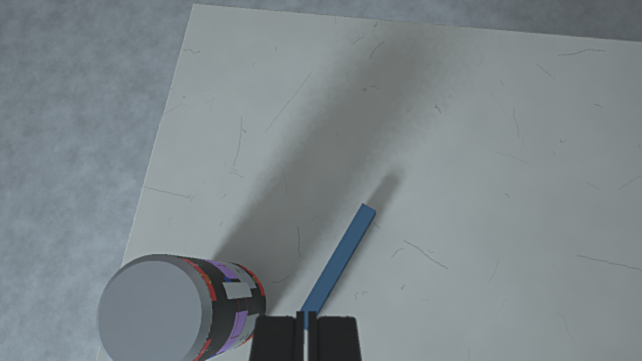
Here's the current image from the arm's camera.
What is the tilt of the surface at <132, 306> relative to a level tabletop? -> about 0 deg
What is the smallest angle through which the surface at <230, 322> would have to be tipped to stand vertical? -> about 0 deg
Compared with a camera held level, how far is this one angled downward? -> about 75 deg
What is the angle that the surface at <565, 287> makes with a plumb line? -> about 90 deg
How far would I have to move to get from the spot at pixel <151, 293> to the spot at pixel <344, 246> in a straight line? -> about 145mm
